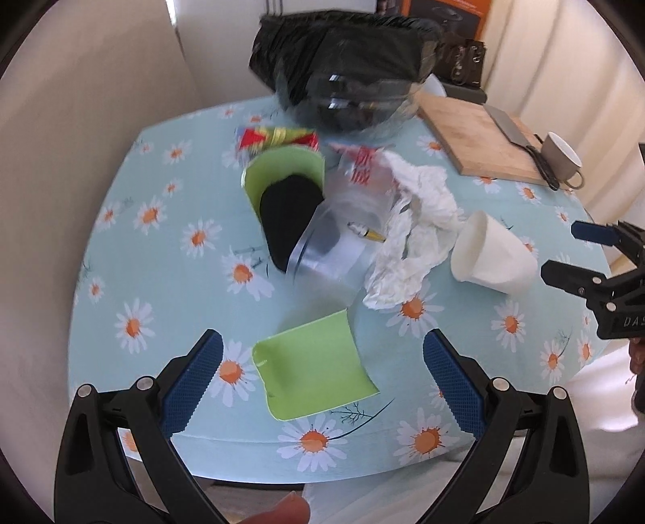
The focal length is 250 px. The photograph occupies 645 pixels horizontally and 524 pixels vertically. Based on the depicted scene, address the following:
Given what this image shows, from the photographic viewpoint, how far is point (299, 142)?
0.212 metres

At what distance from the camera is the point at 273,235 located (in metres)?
0.213

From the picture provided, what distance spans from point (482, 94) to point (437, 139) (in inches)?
33.44

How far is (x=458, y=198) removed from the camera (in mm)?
298

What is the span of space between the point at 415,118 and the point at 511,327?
384 millimetres

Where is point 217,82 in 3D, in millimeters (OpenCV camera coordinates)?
(-578, -996, 1016)

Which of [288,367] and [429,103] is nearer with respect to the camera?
[288,367]

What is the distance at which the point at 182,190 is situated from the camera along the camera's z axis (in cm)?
30.2

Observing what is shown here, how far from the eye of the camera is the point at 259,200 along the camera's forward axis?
22.4 centimetres

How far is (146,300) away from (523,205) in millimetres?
553

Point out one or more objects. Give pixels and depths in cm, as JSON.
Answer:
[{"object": "black-lined bin", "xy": [343, 69], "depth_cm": 20.8}]

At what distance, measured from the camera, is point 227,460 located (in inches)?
6.46

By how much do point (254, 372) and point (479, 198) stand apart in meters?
0.361

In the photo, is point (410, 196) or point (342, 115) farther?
point (342, 115)

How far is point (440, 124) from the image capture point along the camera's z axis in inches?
14.01

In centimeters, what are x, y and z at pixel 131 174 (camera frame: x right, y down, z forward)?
(-34.0, -15.7, 32.7)

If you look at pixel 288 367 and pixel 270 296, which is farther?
pixel 270 296

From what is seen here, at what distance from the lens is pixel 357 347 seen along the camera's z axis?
21.7 centimetres
